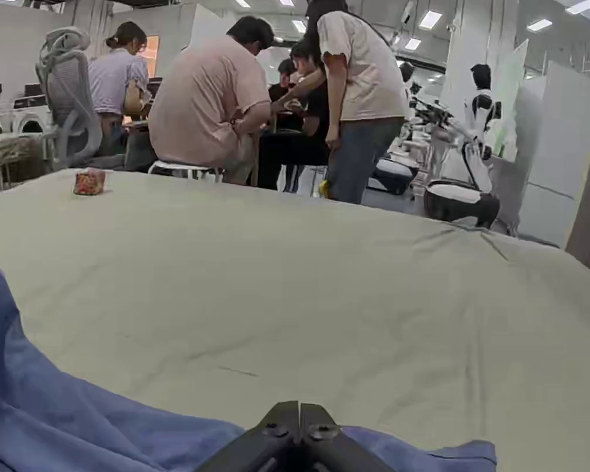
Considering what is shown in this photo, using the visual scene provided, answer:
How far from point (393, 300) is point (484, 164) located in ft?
9.022

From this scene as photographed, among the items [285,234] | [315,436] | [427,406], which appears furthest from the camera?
[285,234]

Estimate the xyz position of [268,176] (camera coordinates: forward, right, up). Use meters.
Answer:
(2.167, -0.177, 0.389)

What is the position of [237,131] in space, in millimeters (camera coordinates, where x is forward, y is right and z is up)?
(1499, -270, 491)

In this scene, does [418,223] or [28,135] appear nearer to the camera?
[418,223]

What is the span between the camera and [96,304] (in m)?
0.403

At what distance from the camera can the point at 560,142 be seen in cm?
230.9

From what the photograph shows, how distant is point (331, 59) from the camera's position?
124.0cm

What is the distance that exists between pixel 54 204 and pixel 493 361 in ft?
3.432

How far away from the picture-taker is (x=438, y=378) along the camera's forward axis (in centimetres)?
34.8

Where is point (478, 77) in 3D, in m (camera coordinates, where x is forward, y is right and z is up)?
(2.383, 1.555, 1.391)

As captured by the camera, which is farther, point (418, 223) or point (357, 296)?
point (418, 223)

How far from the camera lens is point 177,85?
1.330 metres

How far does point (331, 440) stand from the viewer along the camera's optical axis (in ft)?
0.260

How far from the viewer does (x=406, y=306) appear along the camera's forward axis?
19.76 inches

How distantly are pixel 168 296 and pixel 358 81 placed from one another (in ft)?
3.842

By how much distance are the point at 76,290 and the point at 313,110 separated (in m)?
1.667

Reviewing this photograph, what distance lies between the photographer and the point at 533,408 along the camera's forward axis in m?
0.293

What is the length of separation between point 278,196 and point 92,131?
121.1 cm

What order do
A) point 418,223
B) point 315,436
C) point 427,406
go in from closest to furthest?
1. point 315,436
2. point 427,406
3. point 418,223

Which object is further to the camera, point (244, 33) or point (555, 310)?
point (244, 33)

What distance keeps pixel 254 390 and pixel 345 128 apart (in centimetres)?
121.0

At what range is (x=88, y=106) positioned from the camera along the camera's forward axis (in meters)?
1.449
